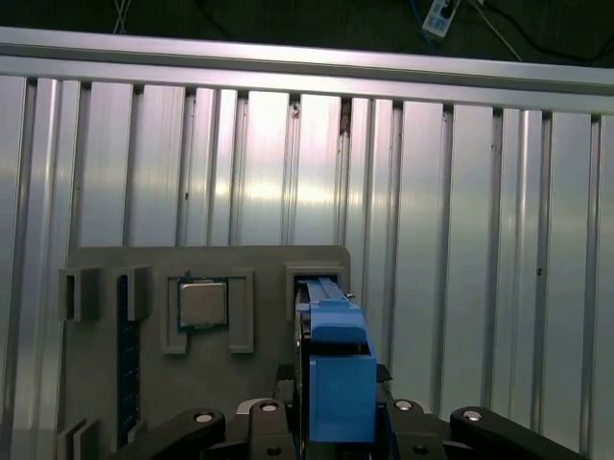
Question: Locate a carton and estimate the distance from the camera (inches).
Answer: I can't tell, because I don't see any carton.

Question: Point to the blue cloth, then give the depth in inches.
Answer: No blue cloth in view, so I can't say.

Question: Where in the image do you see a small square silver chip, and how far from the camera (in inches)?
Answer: (202, 303), 10.6 inches

